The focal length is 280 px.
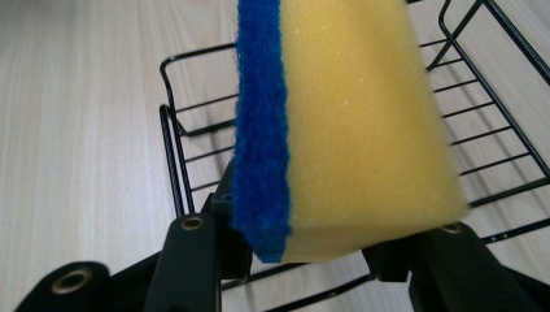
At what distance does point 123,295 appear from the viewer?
0.062 meters

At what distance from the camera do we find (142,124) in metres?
0.215

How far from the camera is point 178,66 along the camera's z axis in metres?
0.234

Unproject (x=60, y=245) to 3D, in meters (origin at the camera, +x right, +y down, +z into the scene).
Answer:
(-0.140, 0.058, 0.183)

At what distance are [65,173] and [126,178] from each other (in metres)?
0.047

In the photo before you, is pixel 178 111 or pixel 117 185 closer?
pixel 117 185

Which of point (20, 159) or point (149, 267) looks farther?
point (20, 159)

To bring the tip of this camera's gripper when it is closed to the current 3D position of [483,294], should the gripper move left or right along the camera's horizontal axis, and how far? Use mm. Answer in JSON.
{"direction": "right", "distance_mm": 28}

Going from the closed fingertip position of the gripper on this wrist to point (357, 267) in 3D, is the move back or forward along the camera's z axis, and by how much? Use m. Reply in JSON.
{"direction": "forward", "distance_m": 0.058}

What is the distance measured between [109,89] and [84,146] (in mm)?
52

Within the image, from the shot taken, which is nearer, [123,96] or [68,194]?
[68,194]

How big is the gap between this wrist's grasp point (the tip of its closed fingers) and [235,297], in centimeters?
10.0

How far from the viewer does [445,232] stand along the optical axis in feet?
0.218

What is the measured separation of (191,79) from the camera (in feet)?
0.749

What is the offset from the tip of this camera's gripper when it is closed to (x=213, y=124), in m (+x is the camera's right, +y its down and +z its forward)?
(-0.054, -0.030, 0.099)

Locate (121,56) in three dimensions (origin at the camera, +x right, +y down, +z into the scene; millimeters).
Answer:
(-132, -85, 242)

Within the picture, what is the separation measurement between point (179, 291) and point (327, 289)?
5.42 inches

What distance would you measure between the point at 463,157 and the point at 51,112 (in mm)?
313

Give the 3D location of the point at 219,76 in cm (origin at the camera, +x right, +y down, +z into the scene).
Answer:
(-4.4, -6.4, 22.8)

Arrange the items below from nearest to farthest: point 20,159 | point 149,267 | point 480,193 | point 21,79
1. point 149,267
2. point 480,193
3. point 20,159
4. point 21,79

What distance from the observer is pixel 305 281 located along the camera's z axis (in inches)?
6.64

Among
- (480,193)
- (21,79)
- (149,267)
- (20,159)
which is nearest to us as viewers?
(149,267)

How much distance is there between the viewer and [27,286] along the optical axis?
17.4cm

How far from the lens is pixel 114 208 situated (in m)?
0.191

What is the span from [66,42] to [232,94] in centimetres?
16.6

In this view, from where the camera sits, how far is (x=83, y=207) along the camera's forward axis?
0.192 meters

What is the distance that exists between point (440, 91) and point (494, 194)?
0.082 meters
